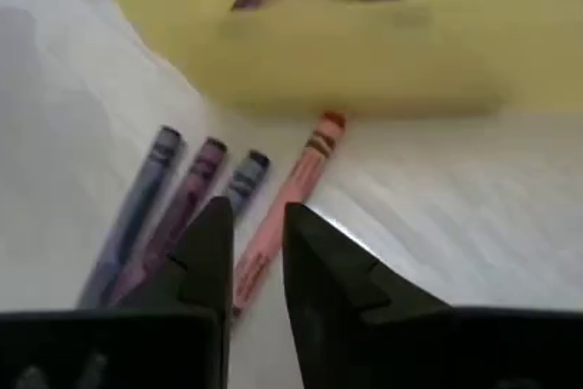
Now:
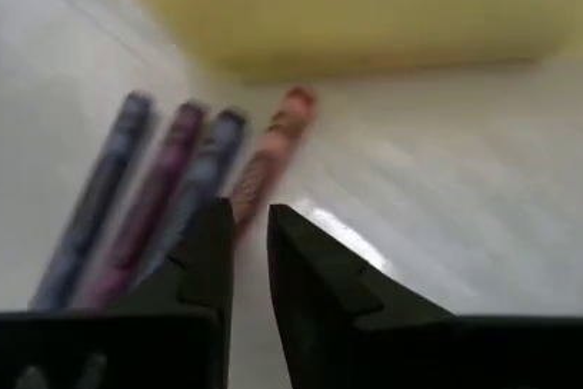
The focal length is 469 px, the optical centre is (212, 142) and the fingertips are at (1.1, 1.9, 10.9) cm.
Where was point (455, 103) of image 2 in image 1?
[431, 143]
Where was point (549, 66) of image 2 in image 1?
[503, 118]
